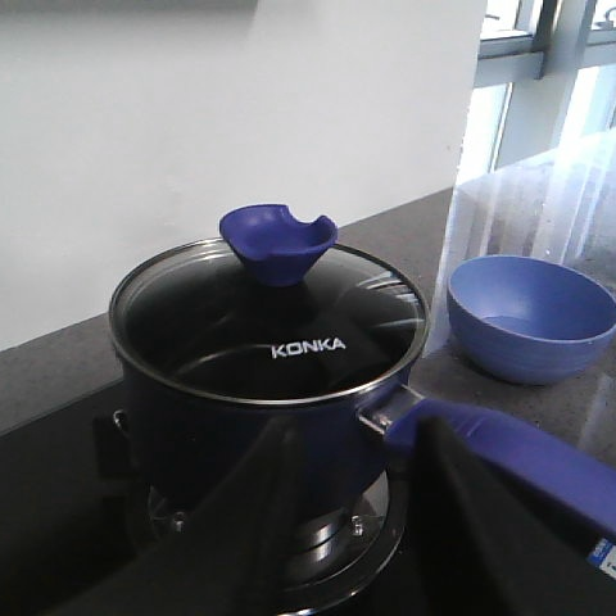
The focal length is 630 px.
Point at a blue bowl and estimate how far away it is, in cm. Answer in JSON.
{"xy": [531, 320], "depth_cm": 60.9}
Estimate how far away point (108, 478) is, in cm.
39.7
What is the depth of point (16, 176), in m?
0.473
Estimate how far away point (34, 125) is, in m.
0.468
